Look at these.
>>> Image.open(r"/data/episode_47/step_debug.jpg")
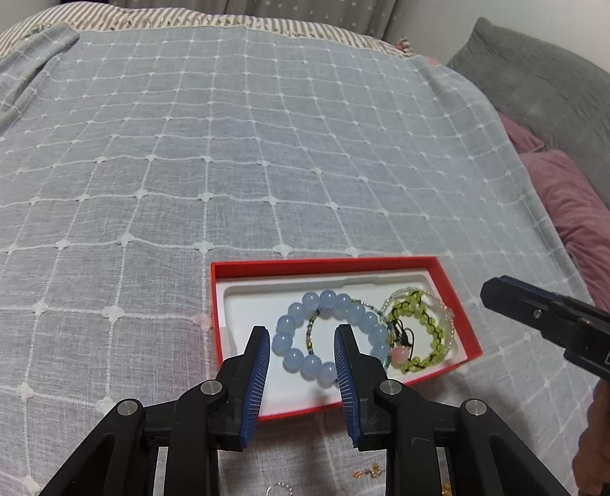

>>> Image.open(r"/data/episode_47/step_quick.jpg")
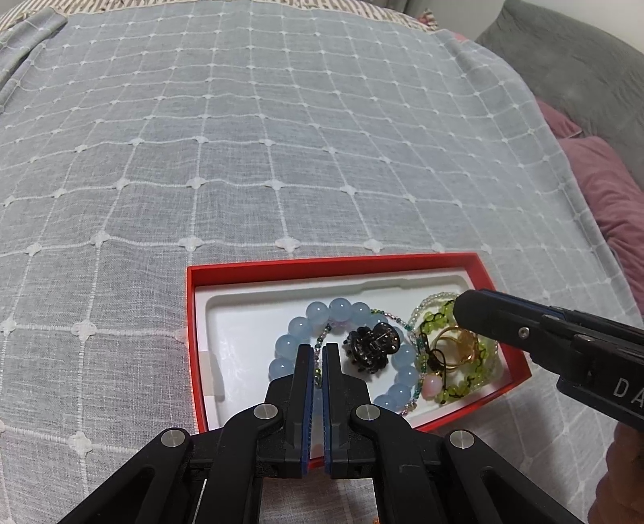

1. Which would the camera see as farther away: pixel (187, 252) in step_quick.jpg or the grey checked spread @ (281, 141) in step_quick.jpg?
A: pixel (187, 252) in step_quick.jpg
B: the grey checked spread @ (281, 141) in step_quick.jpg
B
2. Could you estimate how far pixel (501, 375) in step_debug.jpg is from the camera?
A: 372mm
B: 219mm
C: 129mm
B
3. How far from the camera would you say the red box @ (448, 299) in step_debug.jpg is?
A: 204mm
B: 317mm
A
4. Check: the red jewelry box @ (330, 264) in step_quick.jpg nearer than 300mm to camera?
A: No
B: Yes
B
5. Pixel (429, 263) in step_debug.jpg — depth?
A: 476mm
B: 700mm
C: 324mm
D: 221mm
D
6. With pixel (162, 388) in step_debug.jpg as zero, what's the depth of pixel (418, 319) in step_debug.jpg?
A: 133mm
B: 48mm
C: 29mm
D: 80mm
B
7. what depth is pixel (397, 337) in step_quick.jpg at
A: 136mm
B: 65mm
A
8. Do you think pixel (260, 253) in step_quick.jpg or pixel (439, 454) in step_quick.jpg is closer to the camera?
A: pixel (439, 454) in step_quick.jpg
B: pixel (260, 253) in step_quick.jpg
A
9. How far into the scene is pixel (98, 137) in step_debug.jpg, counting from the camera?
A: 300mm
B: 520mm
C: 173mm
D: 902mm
A
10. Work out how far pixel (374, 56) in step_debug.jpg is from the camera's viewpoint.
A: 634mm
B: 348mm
A
